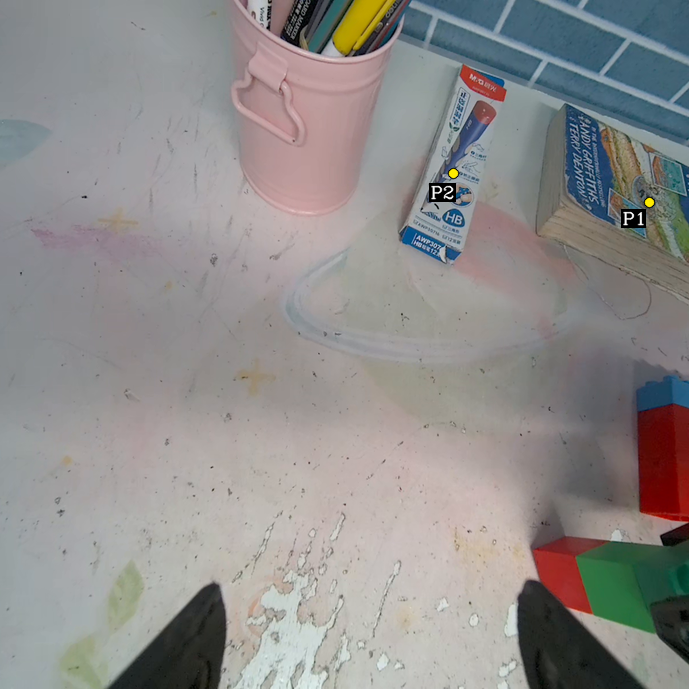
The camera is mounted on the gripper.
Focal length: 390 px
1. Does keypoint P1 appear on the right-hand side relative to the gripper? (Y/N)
Y
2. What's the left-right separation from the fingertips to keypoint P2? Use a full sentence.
The left/right displacement of keypoint P2 relative to the tool tip is 7.0 centimeters right.
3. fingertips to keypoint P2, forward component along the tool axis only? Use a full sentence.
Measured along the approach axis, the fingertips are short of keypoint P2 by 30.2 centimeters.
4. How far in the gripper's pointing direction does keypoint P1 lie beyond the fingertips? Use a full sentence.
The axial distance from the jaws to keypoint P1 is 31.9 centimeters.
